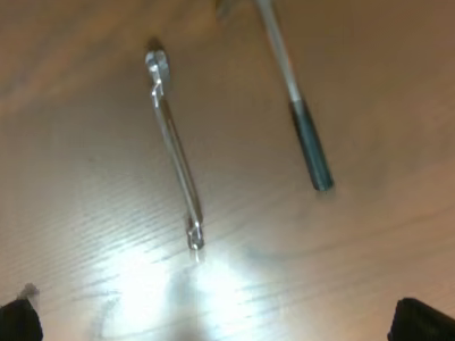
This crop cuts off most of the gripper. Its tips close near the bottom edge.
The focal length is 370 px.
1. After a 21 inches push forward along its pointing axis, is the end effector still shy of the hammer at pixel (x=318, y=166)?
Nope.
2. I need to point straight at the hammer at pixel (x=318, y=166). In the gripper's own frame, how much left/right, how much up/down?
Right 8.8 centimetres / down 3.7 centimetres.
